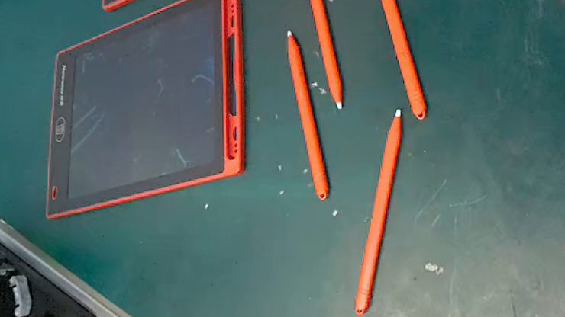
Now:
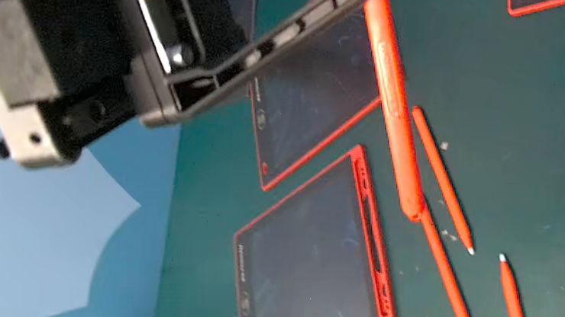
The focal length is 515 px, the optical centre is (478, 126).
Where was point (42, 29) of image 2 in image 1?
moved
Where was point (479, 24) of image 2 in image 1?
out of view
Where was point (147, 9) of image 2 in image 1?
moved
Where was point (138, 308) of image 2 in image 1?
out of view
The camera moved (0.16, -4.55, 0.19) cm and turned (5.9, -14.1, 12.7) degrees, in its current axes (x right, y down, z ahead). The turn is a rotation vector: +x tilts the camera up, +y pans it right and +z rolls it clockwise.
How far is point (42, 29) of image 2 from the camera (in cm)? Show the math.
Match in image 1: it moved, so can't triangulate
Depth ≈ 13.6 cm
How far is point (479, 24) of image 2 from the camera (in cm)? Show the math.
Match in image 1: out of view, so can't triangulate
Depth ≈ 37.5 cm
